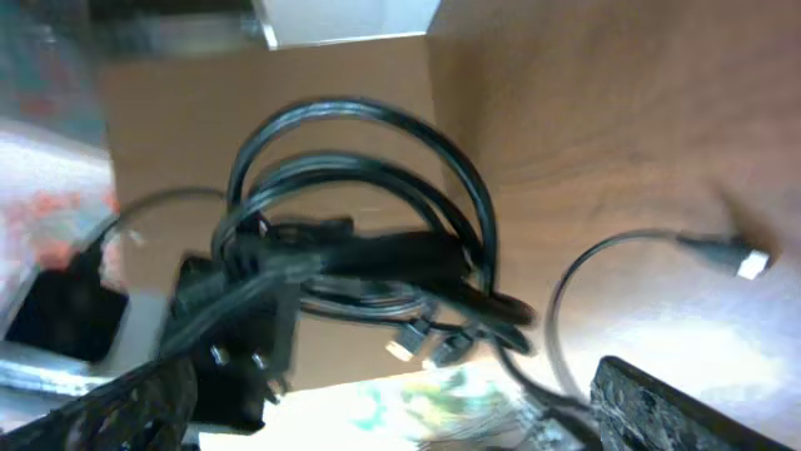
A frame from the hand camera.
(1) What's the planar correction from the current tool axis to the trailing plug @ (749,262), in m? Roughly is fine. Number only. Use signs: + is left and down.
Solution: (-0.24, 0.07)
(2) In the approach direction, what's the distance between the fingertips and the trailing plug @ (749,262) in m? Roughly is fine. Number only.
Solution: 0.17
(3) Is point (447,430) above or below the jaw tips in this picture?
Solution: below
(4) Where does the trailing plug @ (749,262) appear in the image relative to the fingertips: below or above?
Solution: above
